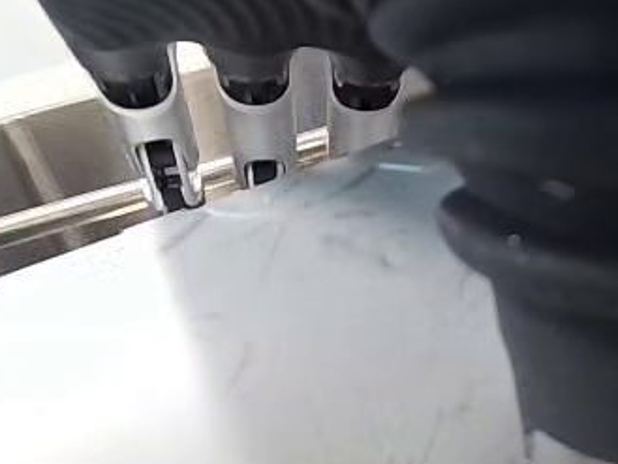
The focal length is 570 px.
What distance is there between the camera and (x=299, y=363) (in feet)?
0.256

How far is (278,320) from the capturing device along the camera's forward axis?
0.268 feet

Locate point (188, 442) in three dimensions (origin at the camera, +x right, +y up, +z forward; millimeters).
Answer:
(-16, -28, 77)

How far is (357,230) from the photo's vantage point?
86mm

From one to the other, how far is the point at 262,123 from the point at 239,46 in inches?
2.48

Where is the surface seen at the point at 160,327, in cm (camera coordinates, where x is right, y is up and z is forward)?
(-2.1, -1.4, 8.6)

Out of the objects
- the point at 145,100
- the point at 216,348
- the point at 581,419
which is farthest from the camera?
the point at 145,100

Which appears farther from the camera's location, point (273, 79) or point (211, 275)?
point (273, 79)

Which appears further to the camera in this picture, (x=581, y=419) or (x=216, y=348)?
(x=216, y=348)

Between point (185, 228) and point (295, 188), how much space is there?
0.064ft

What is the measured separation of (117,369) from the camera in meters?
0.084

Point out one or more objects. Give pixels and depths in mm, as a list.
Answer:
- pale grey cylindrical cup (231,421): 77 mm

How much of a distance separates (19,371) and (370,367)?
5.1cm

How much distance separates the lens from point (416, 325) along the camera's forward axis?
7.6 cm

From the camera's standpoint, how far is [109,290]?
0.093m

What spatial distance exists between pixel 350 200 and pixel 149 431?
0.044m

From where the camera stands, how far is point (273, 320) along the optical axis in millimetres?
82

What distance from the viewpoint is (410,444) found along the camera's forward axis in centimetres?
7.4
